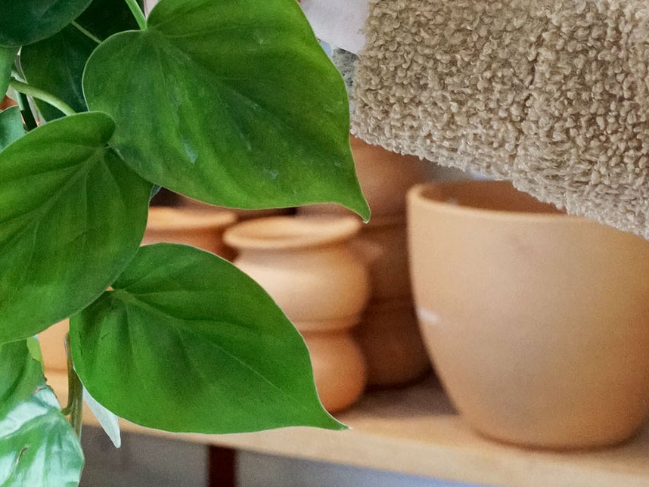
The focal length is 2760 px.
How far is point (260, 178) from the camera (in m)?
1.05
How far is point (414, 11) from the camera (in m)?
1.47
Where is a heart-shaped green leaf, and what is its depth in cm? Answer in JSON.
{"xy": [230, 103], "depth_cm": 105.5}
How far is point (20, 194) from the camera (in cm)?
104.7
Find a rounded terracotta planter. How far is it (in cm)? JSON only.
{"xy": [544, 317], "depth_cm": 248.5}
